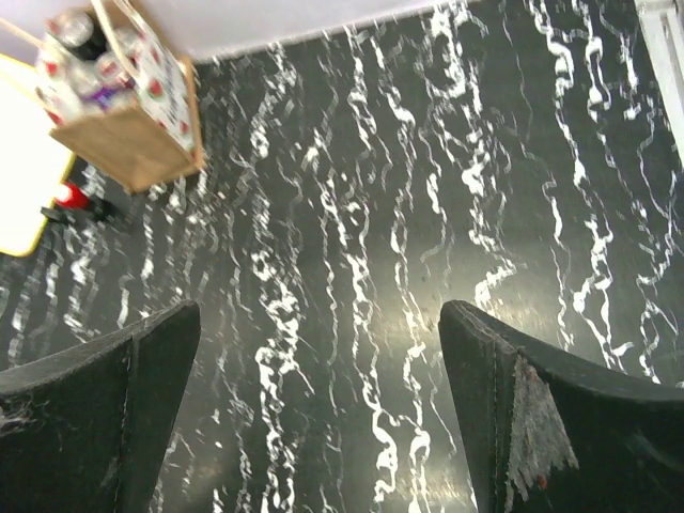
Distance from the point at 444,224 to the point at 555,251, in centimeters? 13.4 centimeters
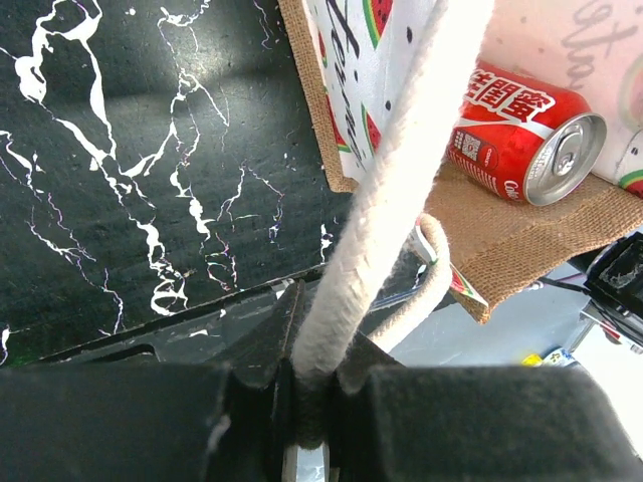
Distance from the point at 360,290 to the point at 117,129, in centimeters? 20.0 centimeters
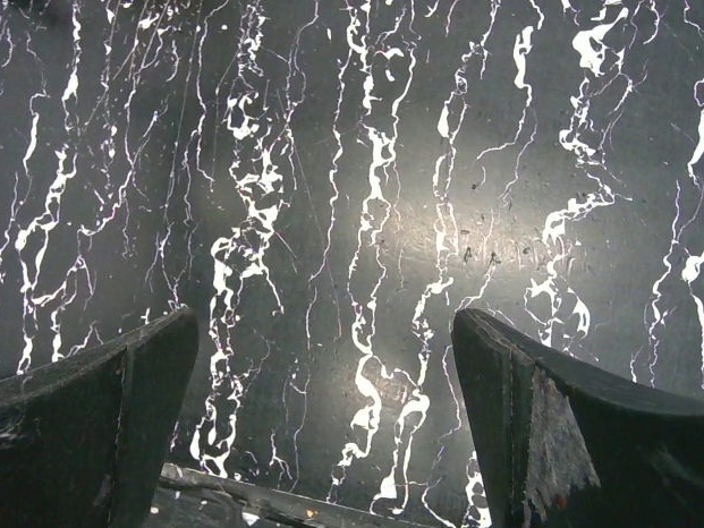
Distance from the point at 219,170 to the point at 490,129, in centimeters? 24.3 centimeters
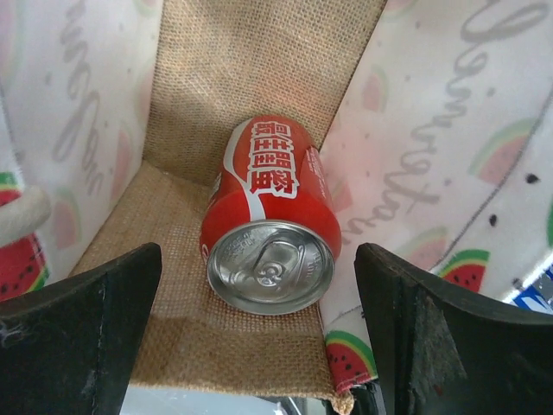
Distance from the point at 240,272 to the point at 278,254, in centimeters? 1.9 centimeters
